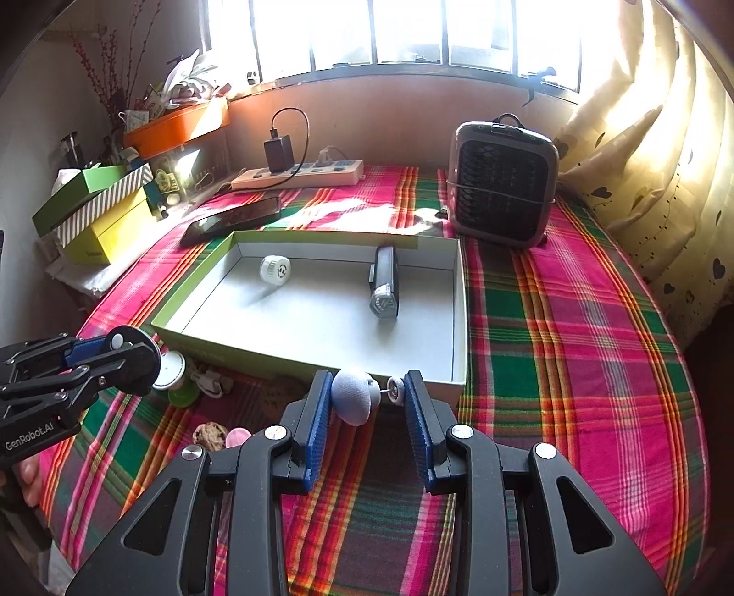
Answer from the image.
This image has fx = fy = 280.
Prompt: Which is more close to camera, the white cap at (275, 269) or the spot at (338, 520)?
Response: The spot at (338, 520).

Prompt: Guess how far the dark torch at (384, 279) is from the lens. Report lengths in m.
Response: 0.219 meters.

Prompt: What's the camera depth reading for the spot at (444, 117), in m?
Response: 0.448 meters.

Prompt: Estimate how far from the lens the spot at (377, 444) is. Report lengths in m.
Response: 0.157 meters.

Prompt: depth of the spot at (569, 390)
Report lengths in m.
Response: 0.163 meters.

